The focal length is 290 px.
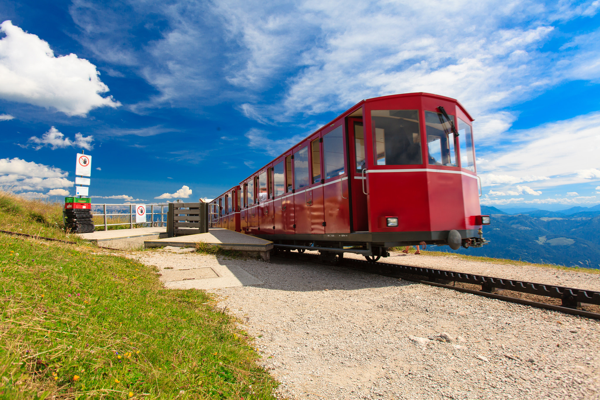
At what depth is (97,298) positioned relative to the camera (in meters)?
2.82

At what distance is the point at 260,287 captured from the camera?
5.40m

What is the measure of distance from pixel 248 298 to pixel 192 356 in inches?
94.9

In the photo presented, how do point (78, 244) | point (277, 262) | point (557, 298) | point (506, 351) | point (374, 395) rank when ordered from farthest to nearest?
point (277, 262) > point (78, 244) > point (557, 298) > point (506, 351) > point (374, 395)

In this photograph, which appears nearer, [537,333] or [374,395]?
[374,395]

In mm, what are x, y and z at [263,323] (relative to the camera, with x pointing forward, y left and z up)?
(3678, 472, -1585)

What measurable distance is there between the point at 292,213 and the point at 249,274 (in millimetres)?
2464

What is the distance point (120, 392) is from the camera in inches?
63.4

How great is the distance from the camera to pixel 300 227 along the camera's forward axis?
789 cm

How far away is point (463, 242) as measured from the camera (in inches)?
225

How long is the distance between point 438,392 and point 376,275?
4234 millimetres

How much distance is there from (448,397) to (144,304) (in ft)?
10.3

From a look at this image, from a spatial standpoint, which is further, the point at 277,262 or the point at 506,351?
the point at 277,262

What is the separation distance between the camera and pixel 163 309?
334 centimetres

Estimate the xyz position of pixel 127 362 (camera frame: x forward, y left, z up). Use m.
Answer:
(1.92, 1.16, -1.09)

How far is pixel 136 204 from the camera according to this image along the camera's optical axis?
16.7 meters

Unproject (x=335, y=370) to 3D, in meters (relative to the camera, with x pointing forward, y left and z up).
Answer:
(2.61, -0.32, -1.55)

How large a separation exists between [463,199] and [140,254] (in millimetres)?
8190

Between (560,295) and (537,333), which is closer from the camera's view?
(537,333)

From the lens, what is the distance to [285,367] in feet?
8.71

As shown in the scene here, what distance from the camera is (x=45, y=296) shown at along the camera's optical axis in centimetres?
237

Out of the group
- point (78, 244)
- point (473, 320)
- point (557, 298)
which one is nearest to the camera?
point (473, 320)

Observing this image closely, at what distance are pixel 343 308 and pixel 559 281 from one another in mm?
4381
